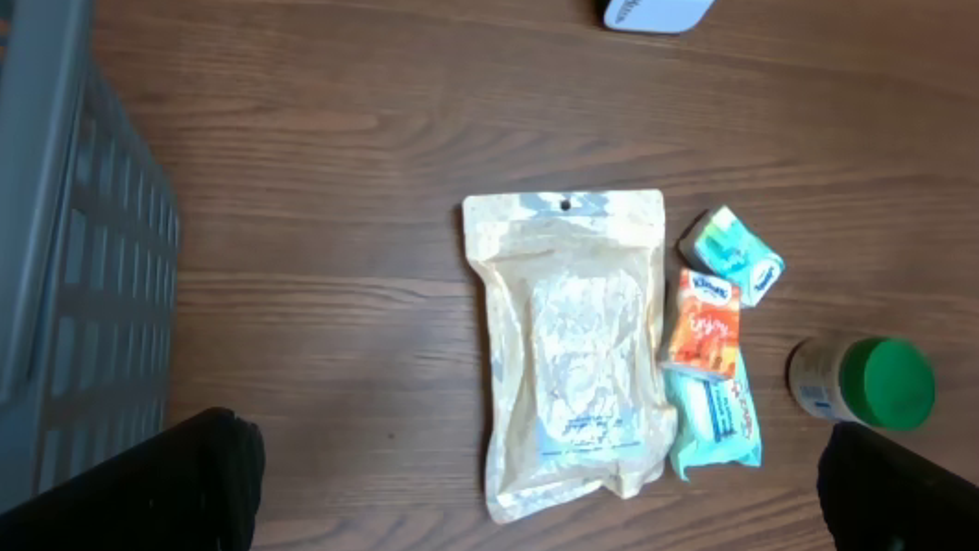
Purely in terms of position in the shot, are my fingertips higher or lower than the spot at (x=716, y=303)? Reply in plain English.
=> The fingertips are lower in the shot.
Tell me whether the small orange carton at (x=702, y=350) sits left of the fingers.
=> No.
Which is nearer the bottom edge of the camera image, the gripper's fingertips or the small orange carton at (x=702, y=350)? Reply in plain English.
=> The gripper's fingertips are nearer the bottom of the camera image than the small orange carton at (x=702, y=350).
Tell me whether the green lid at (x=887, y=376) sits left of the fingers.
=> No.
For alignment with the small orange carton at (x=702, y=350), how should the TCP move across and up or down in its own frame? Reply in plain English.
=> The alignment correction needed for the small orange carton at (x=702, y=350) in the end effector's frame is 12.2 cm to the right and 19.6 cm down.
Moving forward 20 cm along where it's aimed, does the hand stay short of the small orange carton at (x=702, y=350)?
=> Yes.
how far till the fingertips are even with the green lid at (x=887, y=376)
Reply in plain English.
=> In the pointing direction, the distance still to close between the jaws and the green lid at (x=887, y=376) is 27.3 cm.
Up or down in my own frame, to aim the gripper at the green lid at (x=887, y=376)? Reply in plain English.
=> In the gripper's frame, pointing straight at the green lid at (x=887, y=376) requires the gripper to move down.
